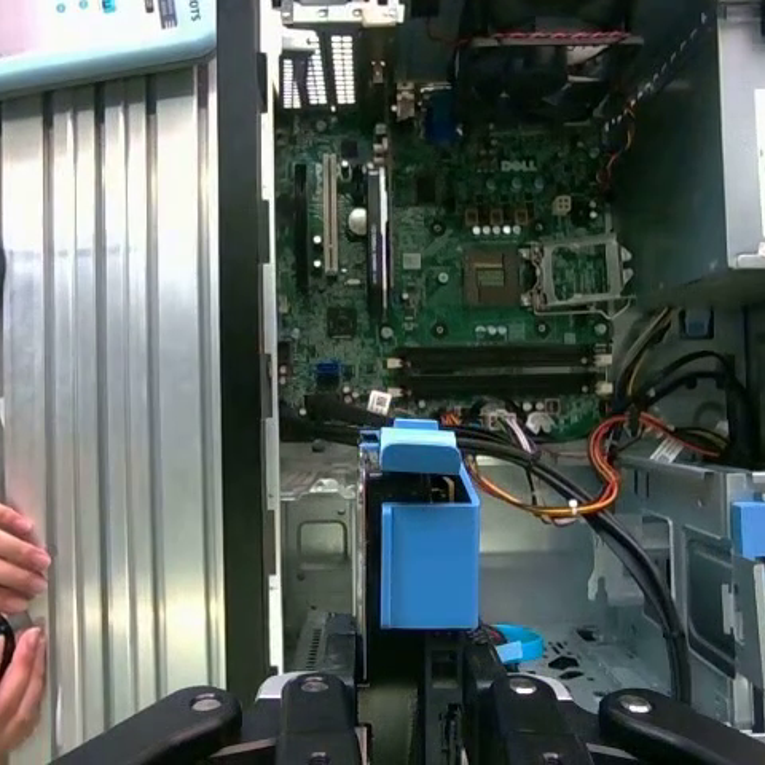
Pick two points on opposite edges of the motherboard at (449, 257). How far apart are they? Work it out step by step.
Actual size ≈ 20.7 cm
Edges: (443, 411), (455, 131)
Size in the image = √((455 - 443)² + (411 - 131)²) = 280 px
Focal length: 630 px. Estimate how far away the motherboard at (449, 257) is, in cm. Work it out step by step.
Depth = focal length · actual size / size in the image = 630 · 20.7 / 280 = 46.6 cm
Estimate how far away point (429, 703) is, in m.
0.13
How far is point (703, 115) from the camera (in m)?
0.34
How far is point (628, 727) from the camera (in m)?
0.10
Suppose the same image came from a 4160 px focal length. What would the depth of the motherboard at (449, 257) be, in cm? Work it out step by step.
Depth = focal length · actual size / size in the image = 4160 · 20.7 / 280 = 307.5 cm
